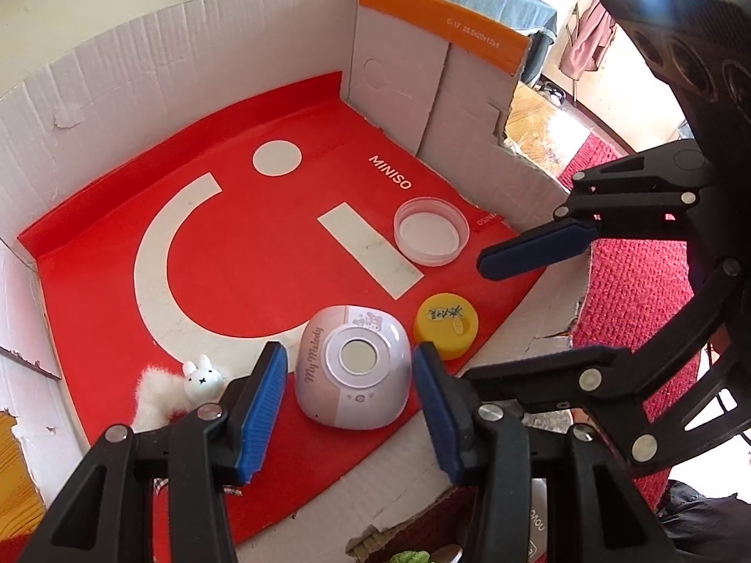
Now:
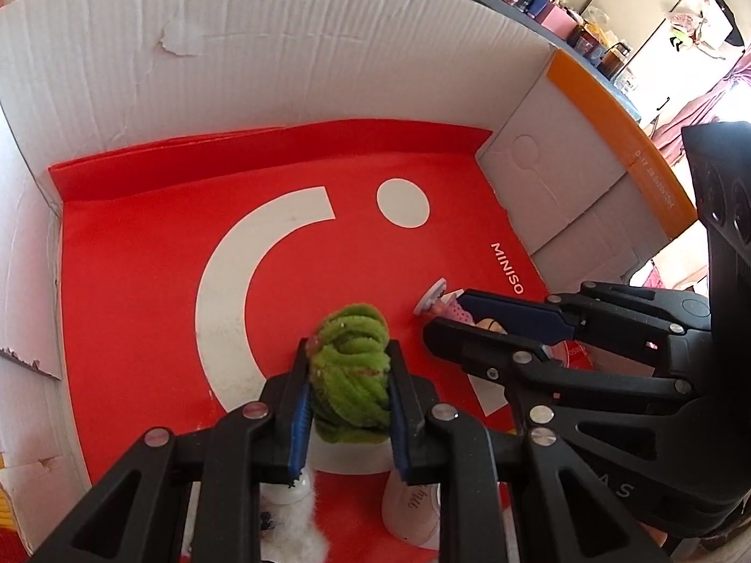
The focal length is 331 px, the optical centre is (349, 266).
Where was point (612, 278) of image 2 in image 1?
[488, 139]
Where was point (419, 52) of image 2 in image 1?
[235, 42]
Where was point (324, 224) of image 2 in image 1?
[214, 198]
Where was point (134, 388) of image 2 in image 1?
[106, 361]
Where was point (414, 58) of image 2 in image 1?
[233, 48]
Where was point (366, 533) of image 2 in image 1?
[303, 429]
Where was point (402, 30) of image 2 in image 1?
[211, 35]
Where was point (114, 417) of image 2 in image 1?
[97, 387]
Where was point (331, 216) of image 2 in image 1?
[218, 190]
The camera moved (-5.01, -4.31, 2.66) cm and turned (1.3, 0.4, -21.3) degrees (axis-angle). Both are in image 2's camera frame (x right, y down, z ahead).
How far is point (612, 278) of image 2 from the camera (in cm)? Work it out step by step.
Same point in image 1: (488, 139)
Lens distortion: too large to triangulate
Estimated depth ≈ 14.6 cm
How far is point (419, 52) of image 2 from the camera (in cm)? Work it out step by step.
Same point in image 1: (235, 42)
Lens distortion: too large to triangulate
Estimated depth ≈ 13.1 cm
